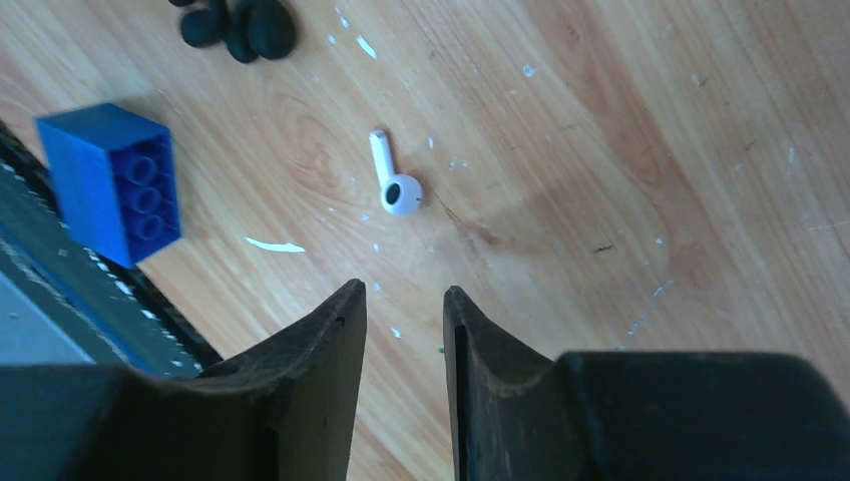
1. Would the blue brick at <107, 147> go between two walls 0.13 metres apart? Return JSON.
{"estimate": true}
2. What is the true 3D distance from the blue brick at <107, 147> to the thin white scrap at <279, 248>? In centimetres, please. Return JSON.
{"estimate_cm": 8.0}
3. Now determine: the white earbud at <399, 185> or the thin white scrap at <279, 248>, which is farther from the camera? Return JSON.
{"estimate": "thin white scrap"}
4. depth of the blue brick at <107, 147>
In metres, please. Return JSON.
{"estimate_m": 0.173}
